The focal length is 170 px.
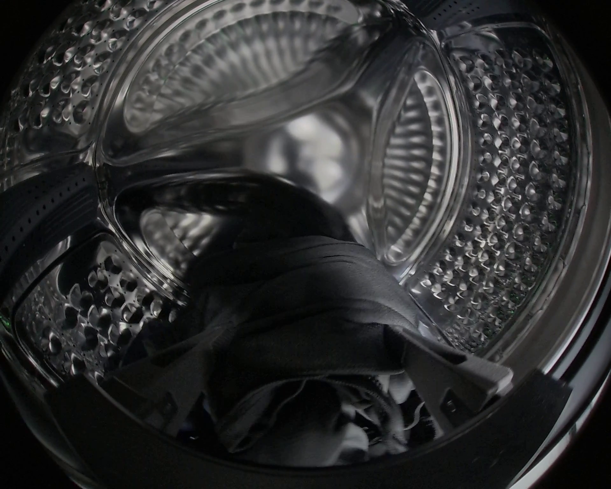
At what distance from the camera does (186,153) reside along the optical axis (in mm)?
116

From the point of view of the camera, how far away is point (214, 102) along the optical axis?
9.8 cm

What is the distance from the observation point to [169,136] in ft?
0.34

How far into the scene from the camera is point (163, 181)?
127 mm

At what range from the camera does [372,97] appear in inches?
4.17

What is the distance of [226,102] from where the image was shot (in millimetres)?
100

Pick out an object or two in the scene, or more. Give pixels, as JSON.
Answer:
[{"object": "dark garment", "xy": [305, 300]}, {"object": "perforated drum", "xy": [509, 191]}]

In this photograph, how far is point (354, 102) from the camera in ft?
0.36
